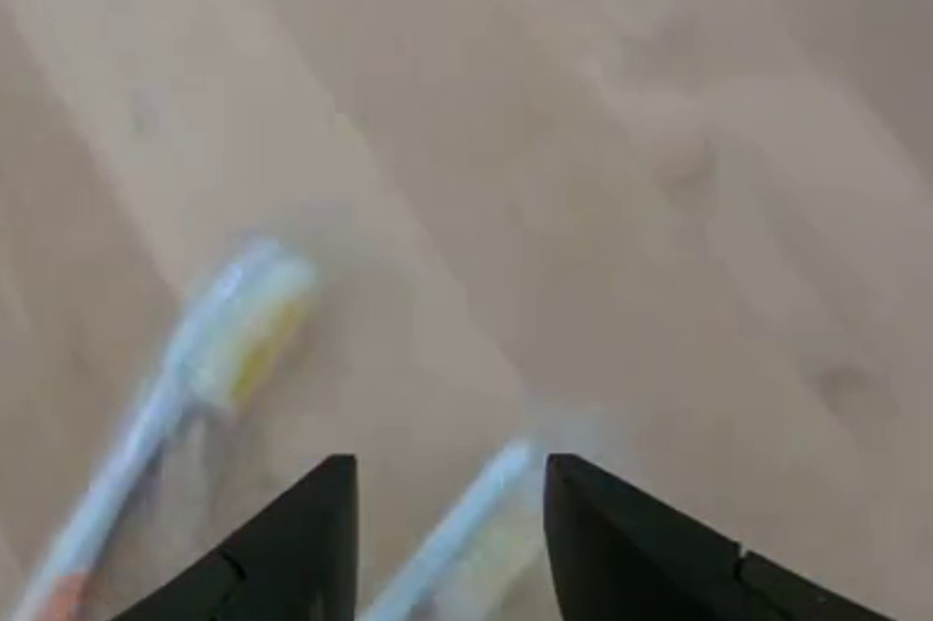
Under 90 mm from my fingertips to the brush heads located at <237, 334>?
Yes.
